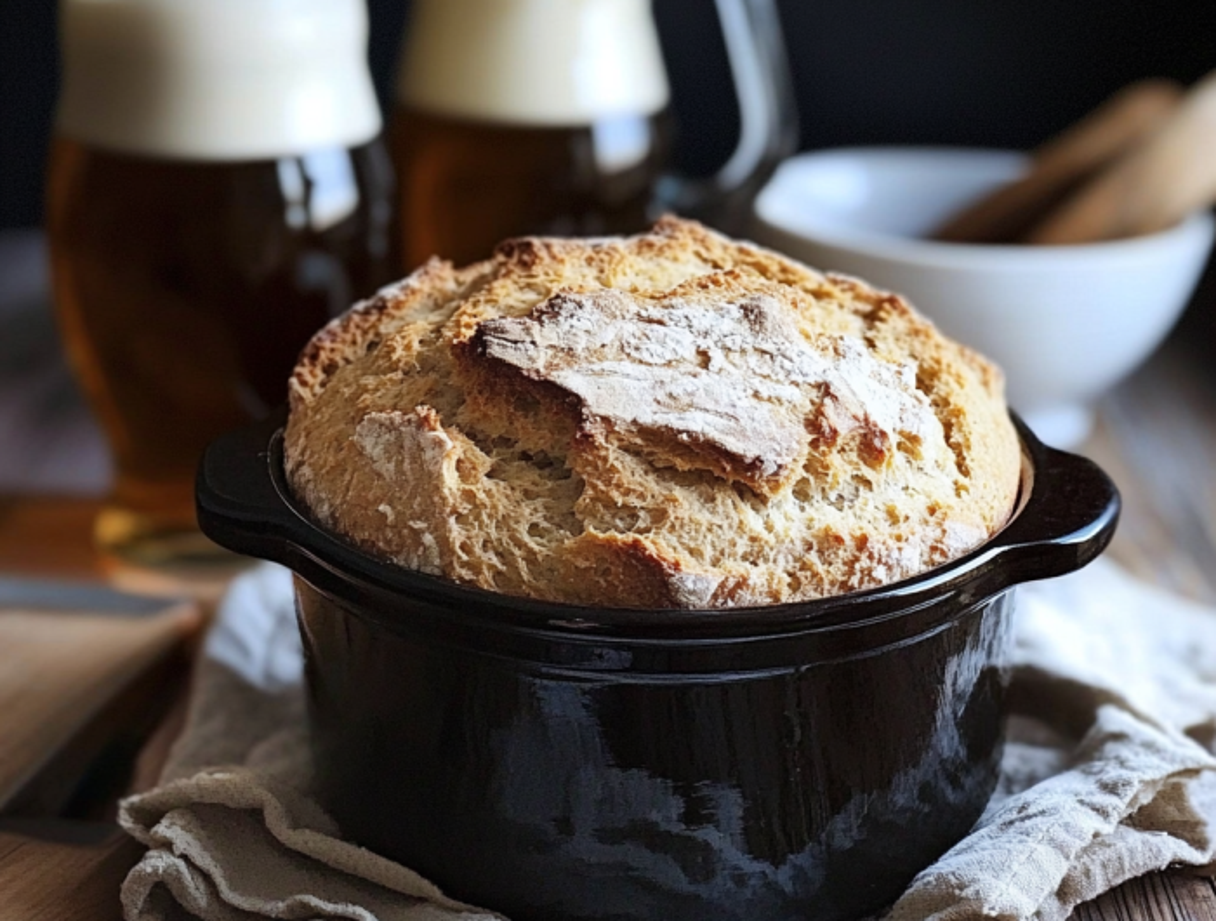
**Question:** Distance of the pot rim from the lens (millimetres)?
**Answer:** 533

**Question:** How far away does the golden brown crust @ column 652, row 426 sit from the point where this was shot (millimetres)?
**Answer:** 543

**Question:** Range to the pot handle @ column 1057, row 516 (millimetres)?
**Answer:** 563

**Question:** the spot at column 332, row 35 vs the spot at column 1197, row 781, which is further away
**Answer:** spot at column 332, row 35

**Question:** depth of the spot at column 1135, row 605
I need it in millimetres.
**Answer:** 749

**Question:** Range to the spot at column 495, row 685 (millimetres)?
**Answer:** 533

